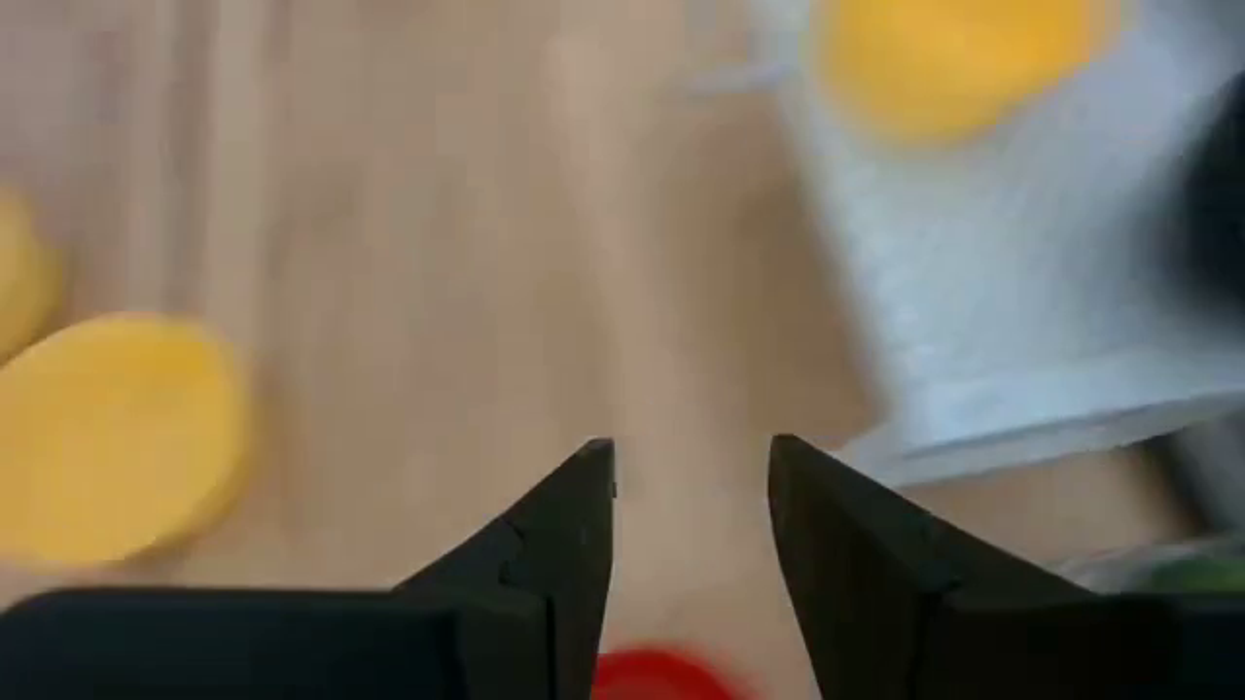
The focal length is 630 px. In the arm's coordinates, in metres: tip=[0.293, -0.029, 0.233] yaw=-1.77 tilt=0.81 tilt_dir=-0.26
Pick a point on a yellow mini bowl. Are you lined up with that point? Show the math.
Yellow mini bowl: pixel (123, 395)
Spot straight below the gripper: (618, 588)
Gap right in the picture ≈ -0.262 m
Gap up in the picture ≈ 0.092 m
Picture right, in the arm's axes = (cos(yaw), sin(yaw)) = (cos(-1.77), sin(-1.77)) = (-0.198, -0.980)
Picture up, in the arm's axes = (-sin(yaw), cos(yaw)) = (0.980, -0.198)
Move = gap right × picture right + gap up × picture up = -0.262 × (-0.198, -0.980) + 0.092 × (0.980, -0.198) = (0.142, 0.239) m
New position = tip + move = (0.293, -0.029) + (0.142, 0.239) = (0.435, 0.210) m
Distance to move = √(0.142² + 0.239²) = 0.278 m
Lined up (within 0.02 m)? 0.278 ≥ 0.02, so no
